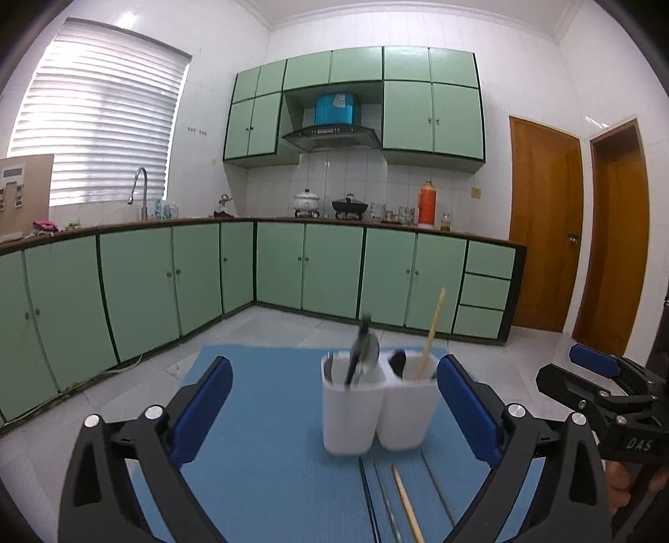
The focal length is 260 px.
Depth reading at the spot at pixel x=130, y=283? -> The z-distance from the camera to the spot at pixel x=130, y=283 is 1.03 meters.
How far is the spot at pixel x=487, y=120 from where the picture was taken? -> The estimated depth of the spot at pixel x=487, y=120 from the camera is 1.69 meters.
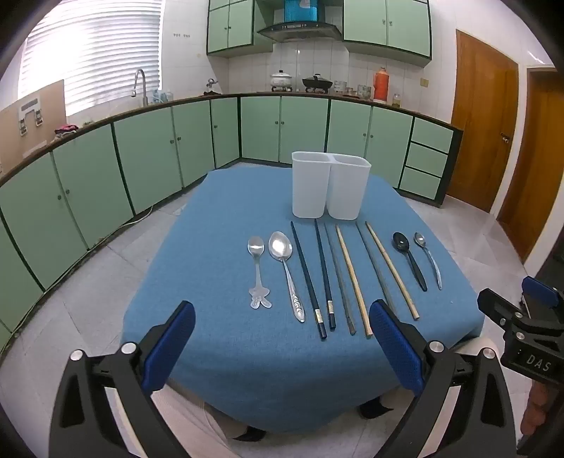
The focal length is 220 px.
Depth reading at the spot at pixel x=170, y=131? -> The z-distance from the camera to the spot at pixel x=170, y=131 is 1.28 meters.
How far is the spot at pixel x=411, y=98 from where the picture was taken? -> The estimated depth of the spot at pixel x=411, y=98 from the camera is 1.57 meters.
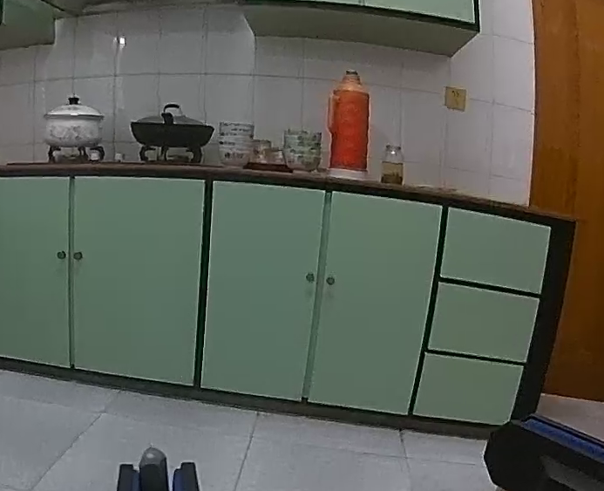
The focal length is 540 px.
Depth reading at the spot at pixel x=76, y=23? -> The z-distance from the camera to the spot at pixel x=76, y=23 is 2.08 meters.
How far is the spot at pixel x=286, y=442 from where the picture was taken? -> The estimated depth of the spot at pixel x=286, y=442 from the camera is 1.55 meters.
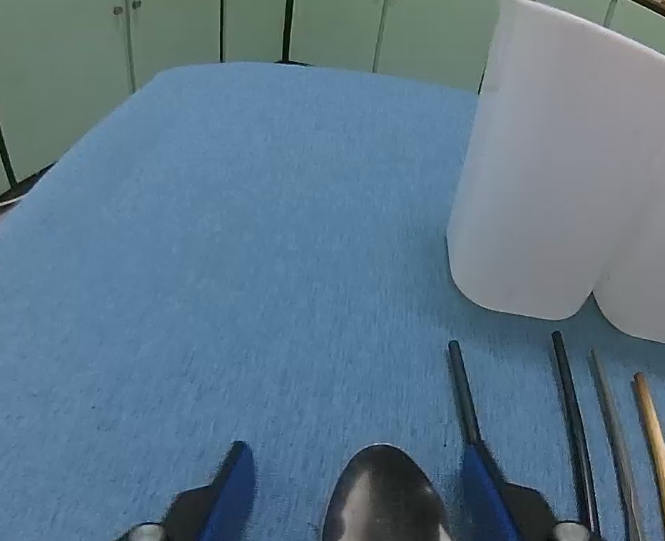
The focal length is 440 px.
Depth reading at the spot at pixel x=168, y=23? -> The z-distance from the camera to the spot at pixel x=168, y=23 is 1.26 meters.
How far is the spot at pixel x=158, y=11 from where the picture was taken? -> The estimated depth of the spot at pixel x=158, y=11 from the camera is 1.19 meters.
